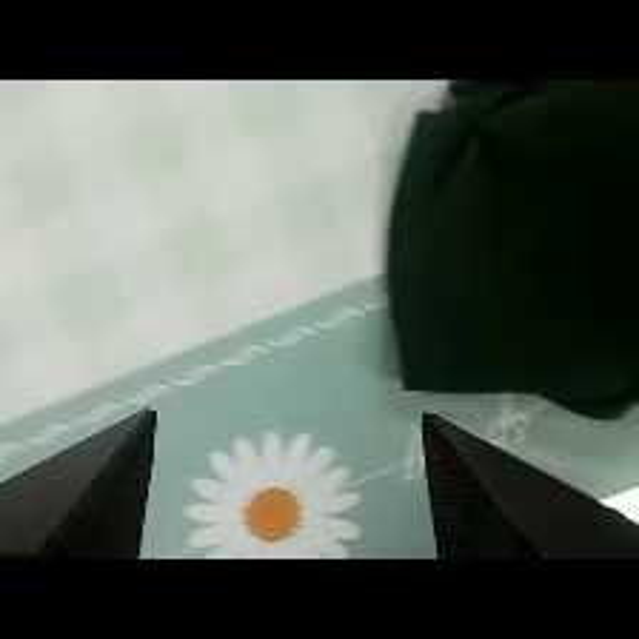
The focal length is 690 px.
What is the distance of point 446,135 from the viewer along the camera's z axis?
0.459 m

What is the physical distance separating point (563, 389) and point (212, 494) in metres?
0.254

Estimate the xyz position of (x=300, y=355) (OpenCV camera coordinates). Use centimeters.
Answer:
(0.2, 1.7, 46.4)

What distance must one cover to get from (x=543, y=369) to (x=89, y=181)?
1.087ft

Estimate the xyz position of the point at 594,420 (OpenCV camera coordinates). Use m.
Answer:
(0.210, 0.064, 0.484)

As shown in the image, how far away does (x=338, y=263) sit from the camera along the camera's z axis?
0.463m

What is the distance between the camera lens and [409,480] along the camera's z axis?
1.564 ft

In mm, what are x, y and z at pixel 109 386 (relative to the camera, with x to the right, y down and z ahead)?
(-125, 37, 455)

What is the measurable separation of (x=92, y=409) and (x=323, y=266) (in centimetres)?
18.1

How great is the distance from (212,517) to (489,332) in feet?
0.748

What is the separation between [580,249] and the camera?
0.465 m

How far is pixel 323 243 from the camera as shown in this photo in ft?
1.513

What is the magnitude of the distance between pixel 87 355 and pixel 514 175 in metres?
0.308

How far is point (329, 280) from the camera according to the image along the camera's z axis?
463 mm

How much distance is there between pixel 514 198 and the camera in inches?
18.15

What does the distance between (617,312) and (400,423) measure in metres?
0.168

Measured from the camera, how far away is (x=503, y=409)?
0.478 metres

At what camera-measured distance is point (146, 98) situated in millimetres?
448
